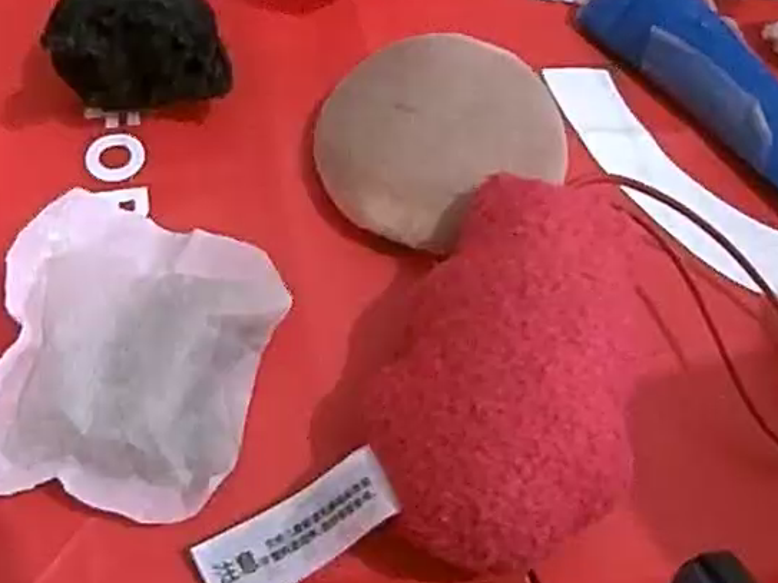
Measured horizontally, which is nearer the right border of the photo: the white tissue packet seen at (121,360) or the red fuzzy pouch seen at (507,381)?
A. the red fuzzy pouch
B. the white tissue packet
A
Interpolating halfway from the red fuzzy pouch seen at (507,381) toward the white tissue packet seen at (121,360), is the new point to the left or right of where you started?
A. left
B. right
A
